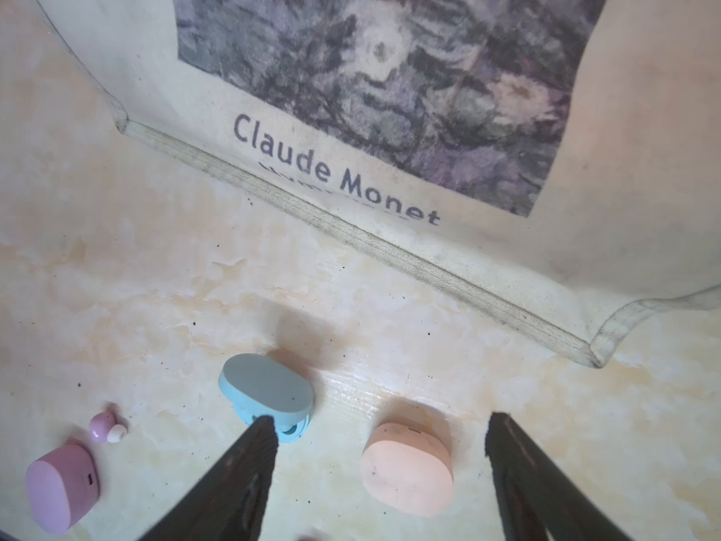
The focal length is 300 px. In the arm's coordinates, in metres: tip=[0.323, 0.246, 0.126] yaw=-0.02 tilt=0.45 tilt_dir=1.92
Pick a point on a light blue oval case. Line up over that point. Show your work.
Light blue oval case: pixel (264, 389)
Spot straight below the gripper: (409, 333)
Error right in the image ≈ -0.085 m
Error up in the image ≈ -0.028 m
Image right, in the arm's axes = (cos(yaw), sin(yaw)) = (cos(-0.02), sin(-0.02)) = (1.000, -0.020)
Image up, in the arm's axes = (-sin(yaw), cos(yaw)) = (0.020, 1.000)
Move = error right × image right + error up × image up = -0.085 × (1.000, -0.020) + (-0.028) × (0.020, 1.000) = (-0.086, -0.026) m
Target = tip + move = (0.323, 0.246) + (-0.086, -0.026) = (0.237, 0.220) m
Length of the move = √((-0.086)² + (-0.026)²) = 0.090 m
Lined up to begin with (within 0.02 m)? 0.090 ≥ 0.02, so no
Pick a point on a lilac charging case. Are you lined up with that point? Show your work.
Lilac charging case: pixel (59, 476)
Spot straight below the gripper: (409, 333)
Error right in the image ≈ -0.274 m
Error up in the image ≈ -0.117 m
Image right, in the arm's axes = (cos(yaw), sin(yaw)) = (cos(-0.02), sin(-0.02)) = (1.000, -0.020)
Image up, in the arm's axes = (-sin(yaw), cos(yaw)) = (0.020, 1.000)
Move = error right × image right + error up × image up = -0.274 × (1.000, -0.020) + (-0.117) × (0.020, 1.000) = (-0.276, -0.112) m
Target = tip + move = (0.323, 0.246) + (-0.276, -0.112) = (0.047, 0.134) m
Length of the move = √((-0.276)² + (-0.112)²) = 0.298 m
Lined up (within 0.02 m)? 0.298 ≥ 0.02, so no
